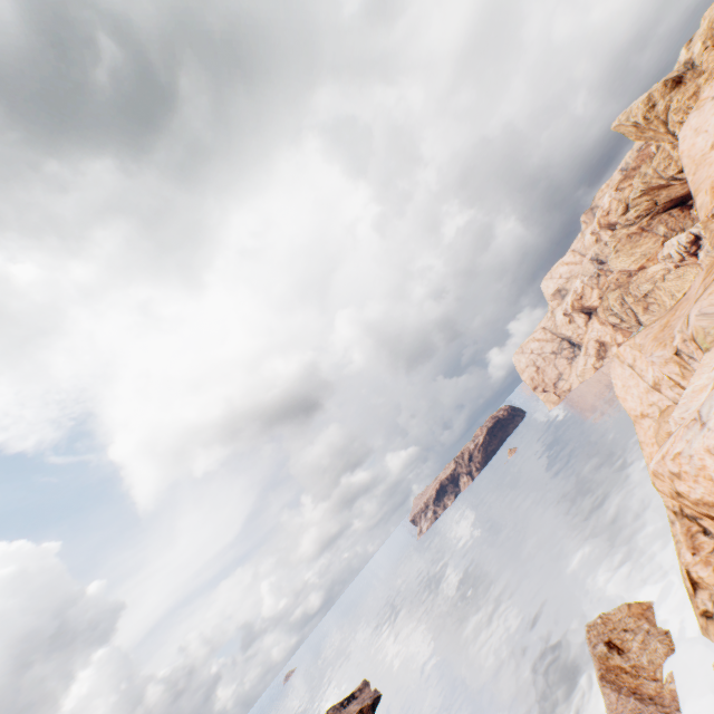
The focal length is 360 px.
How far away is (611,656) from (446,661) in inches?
1761

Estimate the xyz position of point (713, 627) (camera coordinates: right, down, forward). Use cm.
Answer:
(2967, 2252, 2972)

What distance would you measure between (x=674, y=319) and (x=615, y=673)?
1306 inches

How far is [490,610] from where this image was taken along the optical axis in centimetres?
6819

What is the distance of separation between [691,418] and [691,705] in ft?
105

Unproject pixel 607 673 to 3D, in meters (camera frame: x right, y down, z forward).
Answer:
(23.74, 29.98, 33.84)

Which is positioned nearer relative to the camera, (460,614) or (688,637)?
(688,637)

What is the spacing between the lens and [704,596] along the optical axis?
3066 centimetres

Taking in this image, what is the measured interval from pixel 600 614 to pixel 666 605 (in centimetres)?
684

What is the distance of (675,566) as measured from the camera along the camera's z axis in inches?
1523

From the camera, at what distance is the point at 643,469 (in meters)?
58.5

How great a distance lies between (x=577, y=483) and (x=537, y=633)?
35779 millimetres

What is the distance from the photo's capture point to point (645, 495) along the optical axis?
52625 millimetres

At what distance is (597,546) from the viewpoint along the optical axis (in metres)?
53.8

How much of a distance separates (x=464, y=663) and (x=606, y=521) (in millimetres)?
34675

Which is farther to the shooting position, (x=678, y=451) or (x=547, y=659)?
(x=547, y=659)

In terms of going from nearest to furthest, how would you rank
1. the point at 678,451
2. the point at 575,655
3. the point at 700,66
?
the point at 678,451 → the point at 575,655 → the point at 700,66

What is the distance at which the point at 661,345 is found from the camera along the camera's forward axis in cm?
2717

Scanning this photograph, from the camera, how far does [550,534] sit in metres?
69.8

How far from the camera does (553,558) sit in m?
62.1

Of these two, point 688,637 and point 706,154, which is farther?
point 688,637

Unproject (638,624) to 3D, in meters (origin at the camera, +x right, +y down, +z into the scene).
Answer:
(28.73, 27.25, 36.41)

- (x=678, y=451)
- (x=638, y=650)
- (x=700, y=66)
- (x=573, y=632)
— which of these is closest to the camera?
(x=678, y=451)
